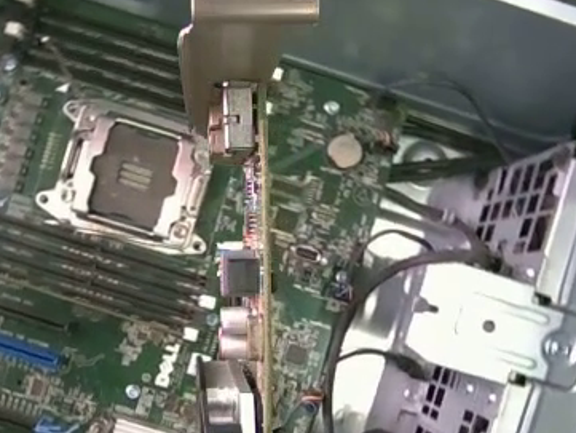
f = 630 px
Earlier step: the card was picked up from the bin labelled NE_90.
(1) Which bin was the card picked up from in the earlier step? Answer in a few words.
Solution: Bin NE_90
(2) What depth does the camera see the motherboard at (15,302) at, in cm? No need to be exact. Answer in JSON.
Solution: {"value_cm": 35}
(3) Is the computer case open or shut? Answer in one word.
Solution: Open
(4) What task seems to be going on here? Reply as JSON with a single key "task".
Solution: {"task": "installing or removing an expansion card in a desktop computer"}
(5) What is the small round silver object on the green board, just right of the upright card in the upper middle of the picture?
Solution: It looks like a coin cell battery.
